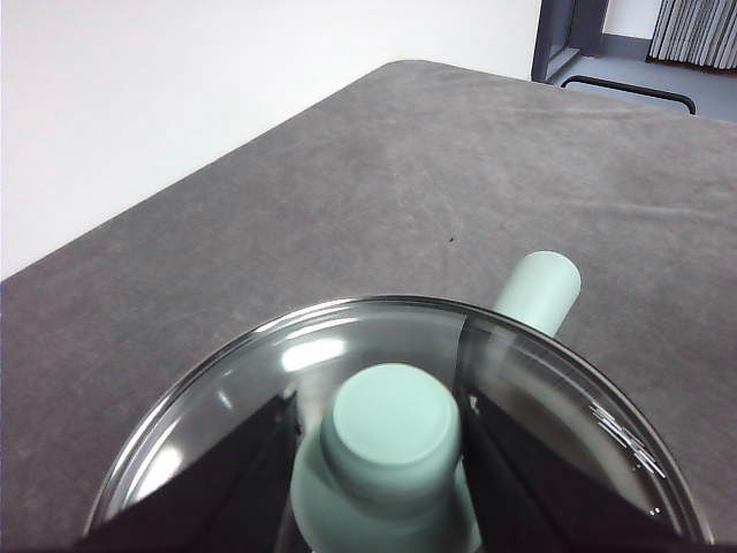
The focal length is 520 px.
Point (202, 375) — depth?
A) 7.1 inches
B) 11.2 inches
A
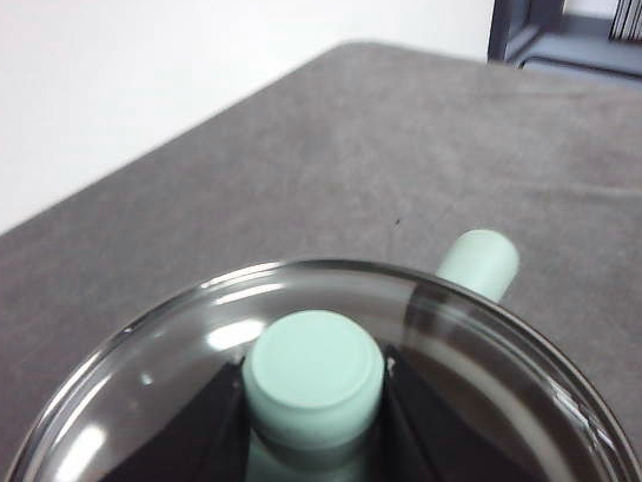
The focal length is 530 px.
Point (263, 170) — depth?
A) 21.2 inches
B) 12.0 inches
A
